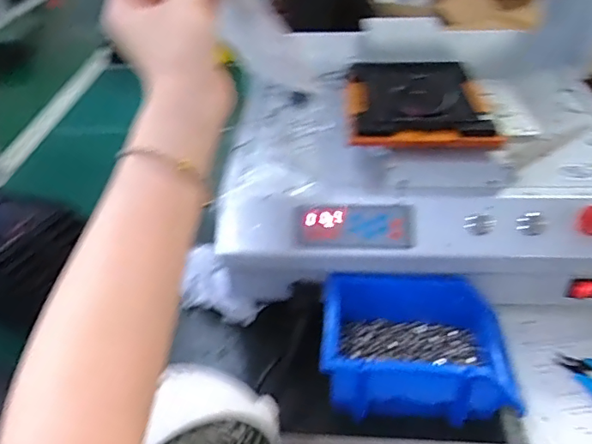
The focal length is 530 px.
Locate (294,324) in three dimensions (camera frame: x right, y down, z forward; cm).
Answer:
(-0.1, 10.9, 56.8)

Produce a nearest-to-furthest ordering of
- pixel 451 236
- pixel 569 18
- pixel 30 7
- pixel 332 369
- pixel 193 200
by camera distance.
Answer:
pixel 193 200 → pixel 332 369 → pixel 451 236 → pixel 569 18 → pixel 30 7

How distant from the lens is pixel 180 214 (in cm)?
29.8

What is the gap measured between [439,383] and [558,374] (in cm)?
16.4

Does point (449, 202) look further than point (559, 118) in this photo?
No

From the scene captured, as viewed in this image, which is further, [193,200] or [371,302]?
[371,302]

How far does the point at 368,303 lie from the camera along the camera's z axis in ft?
1.85

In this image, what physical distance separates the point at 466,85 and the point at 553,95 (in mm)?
184

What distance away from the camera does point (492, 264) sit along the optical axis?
1.716 feet

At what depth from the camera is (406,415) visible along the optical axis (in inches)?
19.82

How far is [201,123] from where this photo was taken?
0.998ft

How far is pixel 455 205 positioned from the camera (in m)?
0.53

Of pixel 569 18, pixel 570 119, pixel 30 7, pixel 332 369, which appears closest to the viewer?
pixel 332 369

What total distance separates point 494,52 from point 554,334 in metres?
0.64

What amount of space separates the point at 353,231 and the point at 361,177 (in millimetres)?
64

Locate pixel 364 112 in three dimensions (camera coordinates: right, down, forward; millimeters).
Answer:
(72, -115, 563)

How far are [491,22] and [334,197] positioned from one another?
145.9cm

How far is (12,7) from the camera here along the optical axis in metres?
1.87

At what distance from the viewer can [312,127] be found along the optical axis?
66.8 cm

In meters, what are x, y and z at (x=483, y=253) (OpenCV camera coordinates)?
(0.182, 0.030, 0.518)

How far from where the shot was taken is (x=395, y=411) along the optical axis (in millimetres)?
502

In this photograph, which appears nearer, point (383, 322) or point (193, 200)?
point (193, 200)

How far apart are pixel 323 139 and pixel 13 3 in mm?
1728
